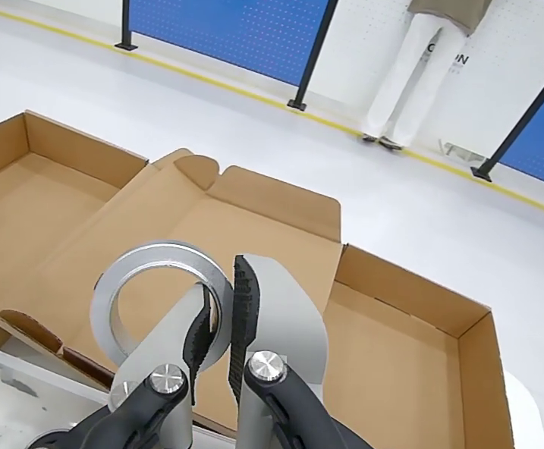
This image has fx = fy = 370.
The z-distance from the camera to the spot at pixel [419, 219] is 2181 millimeters.
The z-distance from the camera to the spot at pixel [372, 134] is 2715 millimeters.
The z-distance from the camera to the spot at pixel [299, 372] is 89 millimeters.
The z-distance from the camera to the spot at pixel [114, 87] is 2323 millimeters.
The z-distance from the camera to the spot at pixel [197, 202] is 511 millimeters.
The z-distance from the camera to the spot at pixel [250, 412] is 81 millimeters.
